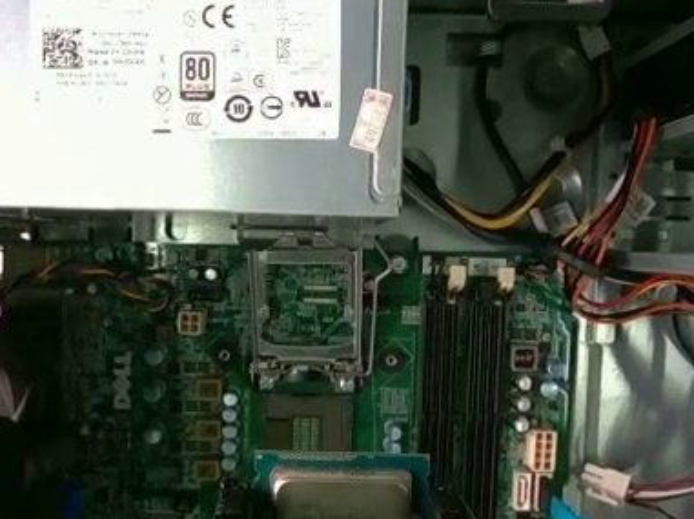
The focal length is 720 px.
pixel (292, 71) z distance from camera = 18.1 centimeters
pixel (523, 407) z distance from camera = 31.6 centimeters
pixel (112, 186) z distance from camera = 18.0 centimeters
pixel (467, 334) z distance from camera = 32.2 centimeters
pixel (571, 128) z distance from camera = 33.5 centimeters
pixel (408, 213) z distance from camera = 33.3 centimeters
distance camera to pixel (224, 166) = 18.1 centimeters
